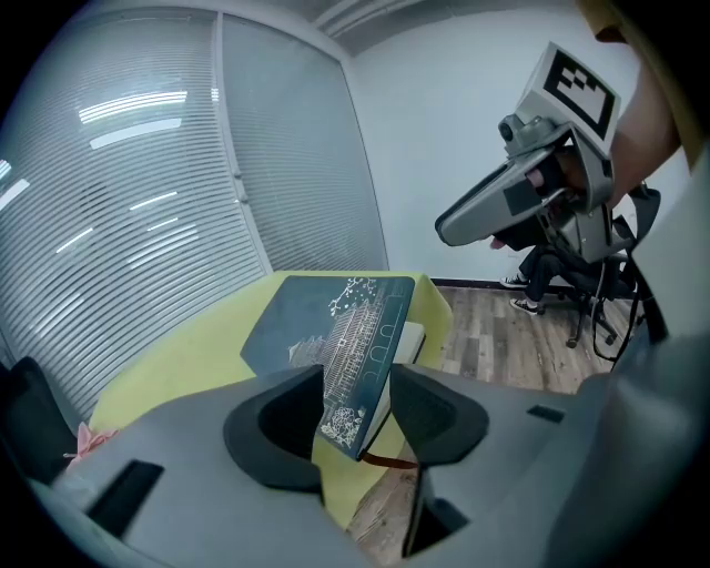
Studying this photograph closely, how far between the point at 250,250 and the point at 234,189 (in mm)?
247

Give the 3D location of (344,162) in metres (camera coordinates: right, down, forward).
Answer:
(-0.083, -0.825, 0.994)

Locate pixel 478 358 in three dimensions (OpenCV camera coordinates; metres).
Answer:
(0.729, 0.453, 0.820)

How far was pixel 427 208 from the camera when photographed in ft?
4.04

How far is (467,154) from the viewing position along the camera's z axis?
3.036 ft

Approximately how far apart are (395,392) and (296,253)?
0.79 m

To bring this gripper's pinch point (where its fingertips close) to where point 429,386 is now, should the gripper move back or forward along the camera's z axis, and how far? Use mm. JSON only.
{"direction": "back", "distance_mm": 47}

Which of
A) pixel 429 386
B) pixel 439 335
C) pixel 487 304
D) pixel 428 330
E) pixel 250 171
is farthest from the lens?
pixel 487 304

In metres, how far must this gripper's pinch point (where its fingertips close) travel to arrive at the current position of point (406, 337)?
0.08

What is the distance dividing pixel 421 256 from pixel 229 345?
4.913ft

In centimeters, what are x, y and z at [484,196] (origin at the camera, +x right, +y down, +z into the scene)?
(8.7, -5.9, 9.0)

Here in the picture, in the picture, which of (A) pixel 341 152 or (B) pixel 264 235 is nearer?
(B) pixel 264 235

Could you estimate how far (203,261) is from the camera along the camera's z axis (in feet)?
1.47

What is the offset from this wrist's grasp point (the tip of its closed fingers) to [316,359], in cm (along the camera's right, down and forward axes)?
(-4.1, 1.1, 2.0)

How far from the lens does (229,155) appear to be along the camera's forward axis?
0.45 meters

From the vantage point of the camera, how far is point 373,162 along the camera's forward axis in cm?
120.1

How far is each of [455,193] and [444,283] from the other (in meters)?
0.82

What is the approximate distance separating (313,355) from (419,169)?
1.46 metres

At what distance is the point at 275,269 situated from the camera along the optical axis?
0.70 meters

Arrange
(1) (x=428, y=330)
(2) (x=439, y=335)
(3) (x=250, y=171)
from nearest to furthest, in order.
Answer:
1. (1) (x=428, y=330)
2. (2) (x=439, y=335)
3. (3) (x=250, y=171)

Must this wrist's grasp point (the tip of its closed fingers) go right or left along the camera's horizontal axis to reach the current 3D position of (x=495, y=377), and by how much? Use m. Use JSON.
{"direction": "right", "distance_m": 0.743}

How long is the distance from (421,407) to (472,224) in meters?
0.12

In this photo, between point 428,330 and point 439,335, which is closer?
point 428,330

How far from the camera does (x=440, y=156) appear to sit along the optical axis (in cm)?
100.8

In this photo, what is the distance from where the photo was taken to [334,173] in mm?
934

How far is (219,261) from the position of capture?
0.49 metres

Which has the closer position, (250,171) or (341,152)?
(250,171)
